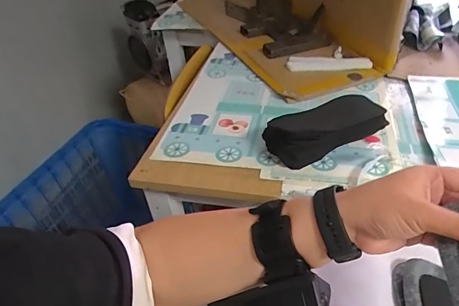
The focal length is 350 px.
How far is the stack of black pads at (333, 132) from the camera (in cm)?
55.7
